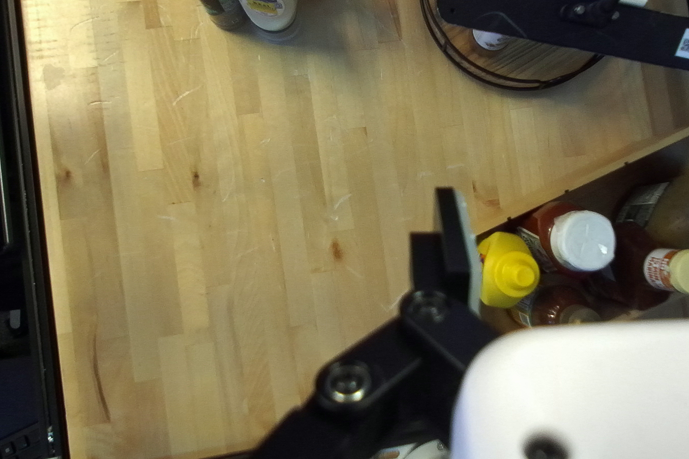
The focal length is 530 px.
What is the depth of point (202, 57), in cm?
59.5
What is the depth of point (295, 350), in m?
0.585
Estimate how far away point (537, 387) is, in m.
0.082
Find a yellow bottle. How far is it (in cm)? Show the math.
Position in the image: (509, 272)
Opposite edges: (507, 233), (511, 306)
Apparent size = sqrt((511 - 507)^2 + (306 - 233)^2) = 73 px
Physical size: about 6.8 cm
Distance from the camera = focal length * physical size / apparent size = 530 * 6.8 / 73 = 49.4 cm
